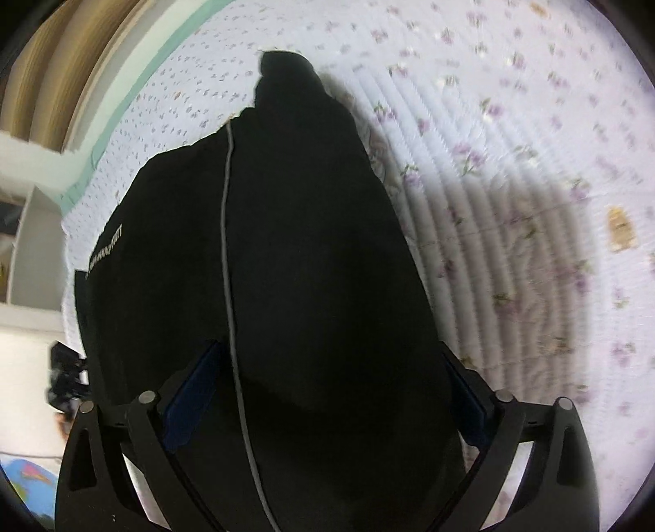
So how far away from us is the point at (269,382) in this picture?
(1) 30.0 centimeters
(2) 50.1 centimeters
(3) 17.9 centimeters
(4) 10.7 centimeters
(4)
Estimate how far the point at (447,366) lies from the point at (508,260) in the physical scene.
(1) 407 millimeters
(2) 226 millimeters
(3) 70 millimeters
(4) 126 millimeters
(3)
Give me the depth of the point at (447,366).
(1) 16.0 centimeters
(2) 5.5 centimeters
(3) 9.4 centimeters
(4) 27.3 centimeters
(3)
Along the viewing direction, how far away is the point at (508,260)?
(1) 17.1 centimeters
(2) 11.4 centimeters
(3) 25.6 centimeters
(2)
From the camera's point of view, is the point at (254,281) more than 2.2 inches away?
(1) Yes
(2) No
(1)
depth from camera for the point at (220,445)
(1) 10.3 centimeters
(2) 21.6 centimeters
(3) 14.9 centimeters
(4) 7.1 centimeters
(1)
